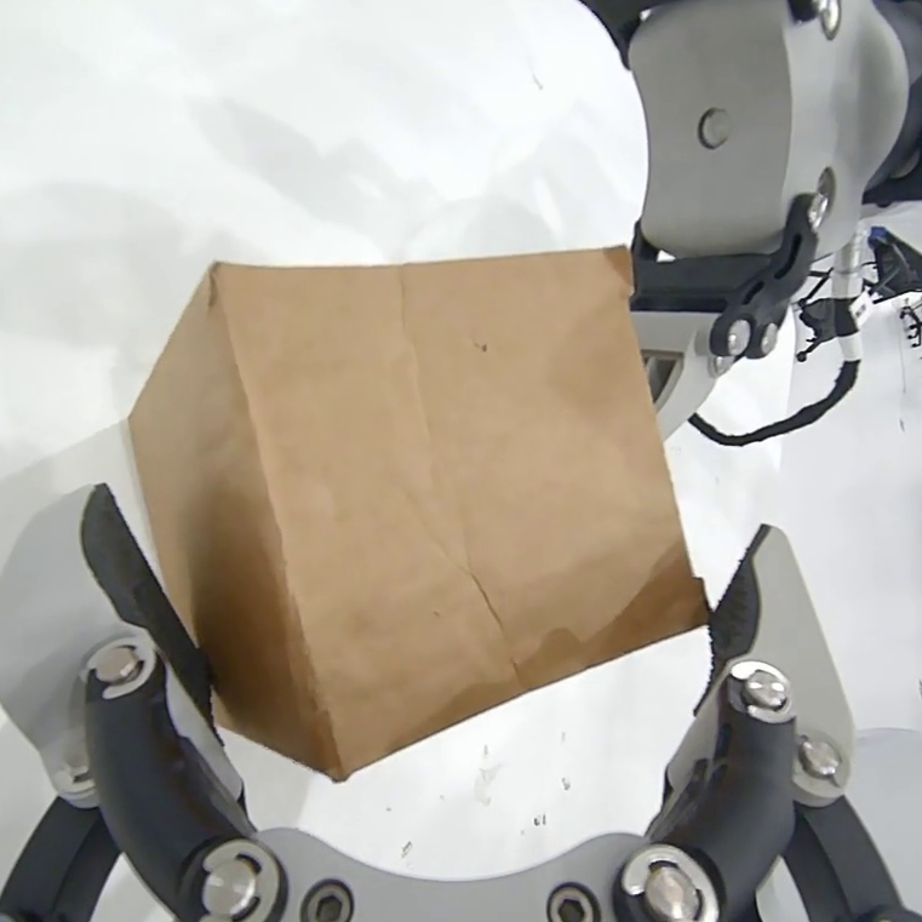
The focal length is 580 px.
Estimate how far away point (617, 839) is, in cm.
6.3
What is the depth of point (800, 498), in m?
2.724
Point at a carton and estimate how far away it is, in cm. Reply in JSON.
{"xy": [422, 493], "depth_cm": 9.6}
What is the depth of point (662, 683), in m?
0.306
